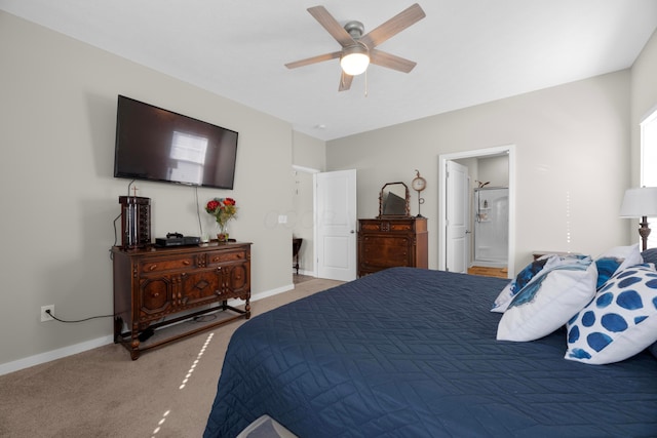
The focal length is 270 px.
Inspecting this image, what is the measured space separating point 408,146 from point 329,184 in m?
1.54

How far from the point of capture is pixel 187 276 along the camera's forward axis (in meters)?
2.59

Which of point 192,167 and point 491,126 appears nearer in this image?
point 192,167

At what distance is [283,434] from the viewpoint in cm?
88

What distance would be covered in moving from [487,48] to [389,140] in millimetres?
2223

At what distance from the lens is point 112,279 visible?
8.45ft

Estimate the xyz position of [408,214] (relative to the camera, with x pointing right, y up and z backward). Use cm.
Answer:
(127, 7, -436)

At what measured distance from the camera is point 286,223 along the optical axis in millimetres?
4379

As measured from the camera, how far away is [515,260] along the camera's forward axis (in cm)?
359

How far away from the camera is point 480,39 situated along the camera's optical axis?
239 centimetres

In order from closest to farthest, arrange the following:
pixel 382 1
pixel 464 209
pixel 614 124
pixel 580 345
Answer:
pixel 580 345 → pixel 382 1 → pixel 614 124 → pixel 464 209

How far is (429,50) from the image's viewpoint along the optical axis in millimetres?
2557

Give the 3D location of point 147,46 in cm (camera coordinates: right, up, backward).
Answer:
(-166, 158, -250)

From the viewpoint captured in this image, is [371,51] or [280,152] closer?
[371,51]

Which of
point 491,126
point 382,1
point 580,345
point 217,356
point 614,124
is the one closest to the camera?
point 580,345

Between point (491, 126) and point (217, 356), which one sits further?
point (491, 126)

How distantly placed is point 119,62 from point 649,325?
12.9 ft

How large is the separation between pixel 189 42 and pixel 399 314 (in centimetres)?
281

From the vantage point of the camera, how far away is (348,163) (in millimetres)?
5180

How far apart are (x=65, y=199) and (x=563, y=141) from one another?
5212 millimetres

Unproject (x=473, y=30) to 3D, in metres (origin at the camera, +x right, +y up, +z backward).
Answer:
(1.21, 1.57, -2.27)

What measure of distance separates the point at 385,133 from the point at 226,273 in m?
3.45

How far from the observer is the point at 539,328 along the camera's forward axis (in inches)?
41.4
